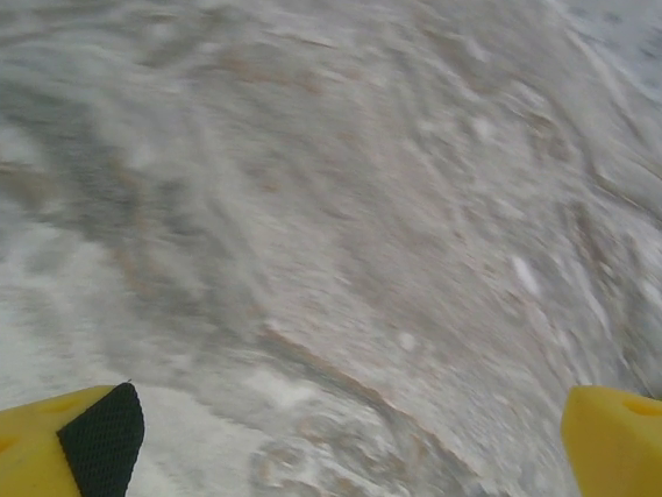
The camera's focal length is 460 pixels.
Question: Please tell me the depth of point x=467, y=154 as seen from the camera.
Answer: 32 cm.

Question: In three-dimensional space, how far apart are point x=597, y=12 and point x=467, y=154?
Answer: 24 cm.

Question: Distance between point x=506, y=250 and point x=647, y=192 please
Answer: 20 cm.

